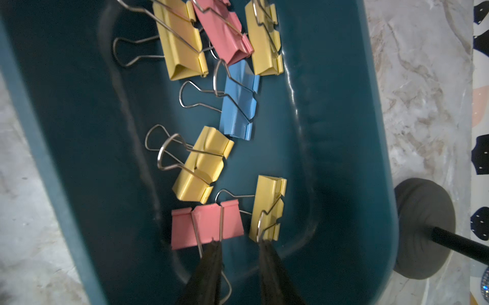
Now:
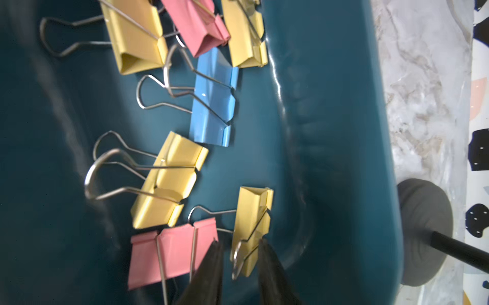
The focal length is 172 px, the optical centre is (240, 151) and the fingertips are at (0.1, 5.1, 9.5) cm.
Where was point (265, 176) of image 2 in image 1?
[280, 167]
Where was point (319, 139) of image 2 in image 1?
[327, 136]
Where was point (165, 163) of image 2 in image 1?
[203, 149]
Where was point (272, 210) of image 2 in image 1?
[285, 196]
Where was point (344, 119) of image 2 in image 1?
[347, 117]
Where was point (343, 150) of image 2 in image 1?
[346, 143]
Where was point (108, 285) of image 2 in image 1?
[156, 244]
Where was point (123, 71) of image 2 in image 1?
[172, 78]
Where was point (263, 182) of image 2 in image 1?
[278, 173]
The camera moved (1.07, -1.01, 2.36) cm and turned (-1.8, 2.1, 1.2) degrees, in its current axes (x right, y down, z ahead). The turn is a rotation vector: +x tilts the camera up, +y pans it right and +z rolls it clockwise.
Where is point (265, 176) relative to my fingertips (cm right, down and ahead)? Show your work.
Match in image 1: (280, 167)
Lens distortion: small
With the camera's turn undone = (280, 167) rotated by (1.8, -2.1, -1.2) degrees = (274, 161)
Shift in y = 161 - 176 = -15 px
Pixels from centre = 161 - 151 = 10 px
Depth = (focal length · move down - pixels from centre · move ahead) / shift = (172 · (-1.01) - 10 · 2.36) / (-15) = (-173.72 - 23.6) / (-15) = -197.32 / (-15) = 13.2 cm
Right of the camera = (x - centre x) · depth / focal length = (265 - 240) · 13.2 / 172 = 1.9 cm
Down from the camera = (y - centre y) · depth / focal length = (176 - 151) · 13.2 / 172 = 1.9 cm
Offset = (right, down, depth) - fingertips = (1.9, 1.9, 13.2) - (0.1, 5.1, 9.5) = (1.8, -3.2, 3.7) cm
Is that point where the fingertips would close? no
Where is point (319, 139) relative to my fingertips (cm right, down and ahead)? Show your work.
Match in image 1: (327, 136)
Lens distortion: small, but non-square pixels can throw off triangulation
Estimated depth ≈ 11.9 cm
Right of the camera = (x - centre x) · depth / focal length = (319 - 240) · 11.9 / 172 = 5.5 cm
Down from the camera = (y - centre y) · depth / focal length = (139 - 151) · 11.9 / 172 = -0.8 cm
Offset = (right, down, depth) - fingertips = (5.5, -0.8, 11.9) - (0.1, 5.1, 9.5) = (5.4, -5.9, 2.4) cm
Is that point where the fingertips would close? no
